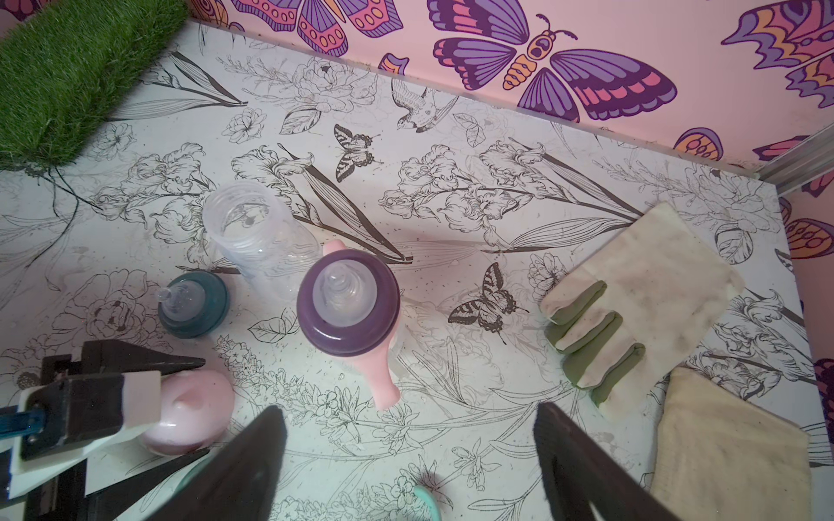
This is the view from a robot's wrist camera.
[request] Figure out whether the pink baby bottle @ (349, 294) lies left or right of the hand.
[reply] Left
[request] What forward distance along the gripper's pointing direction separates the fingertips from the pink baby bottle?
[reply] About 8.8 centimeters
